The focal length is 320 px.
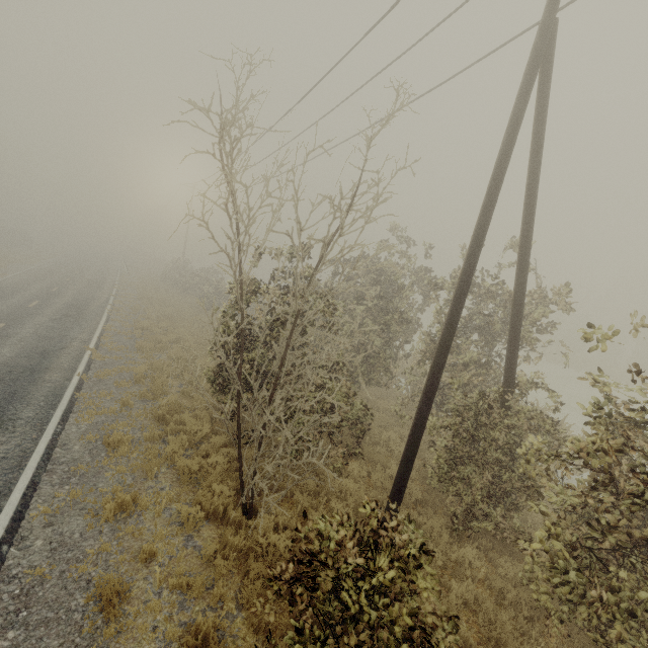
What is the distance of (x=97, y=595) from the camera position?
4.96 metres

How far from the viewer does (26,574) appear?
5133mm

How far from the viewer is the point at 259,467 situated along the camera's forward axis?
28.3 feet

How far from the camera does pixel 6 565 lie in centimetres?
518

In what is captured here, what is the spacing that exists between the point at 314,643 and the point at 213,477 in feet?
15.6

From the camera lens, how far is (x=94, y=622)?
4699 mm

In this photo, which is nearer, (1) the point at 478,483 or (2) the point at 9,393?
(1) the point at 478,483

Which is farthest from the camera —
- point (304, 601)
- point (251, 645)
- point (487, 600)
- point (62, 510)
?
point (62, 510)

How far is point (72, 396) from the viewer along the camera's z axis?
10320mm

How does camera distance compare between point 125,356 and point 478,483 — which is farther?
point 125,356

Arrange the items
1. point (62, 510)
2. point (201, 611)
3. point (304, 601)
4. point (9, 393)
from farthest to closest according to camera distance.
point (9, 393)
point (62, 510)
point (201, 611)
point (304, 601)

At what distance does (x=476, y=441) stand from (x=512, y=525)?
2.06 meters

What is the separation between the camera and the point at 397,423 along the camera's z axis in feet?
44.7

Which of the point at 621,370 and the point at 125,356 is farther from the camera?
the point at 621,370

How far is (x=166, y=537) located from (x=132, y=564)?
703 millimetres

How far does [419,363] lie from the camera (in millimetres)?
10930

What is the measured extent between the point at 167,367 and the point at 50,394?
4.45 meters

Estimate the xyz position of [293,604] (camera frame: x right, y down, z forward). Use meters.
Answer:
(-0.42, 3.82, 4.40)

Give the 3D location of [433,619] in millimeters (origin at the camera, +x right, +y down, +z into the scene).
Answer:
(1281, 3441, 3777)

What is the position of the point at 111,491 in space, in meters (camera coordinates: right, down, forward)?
(-4.61, 3.64, 7.05)

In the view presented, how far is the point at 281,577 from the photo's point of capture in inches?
169
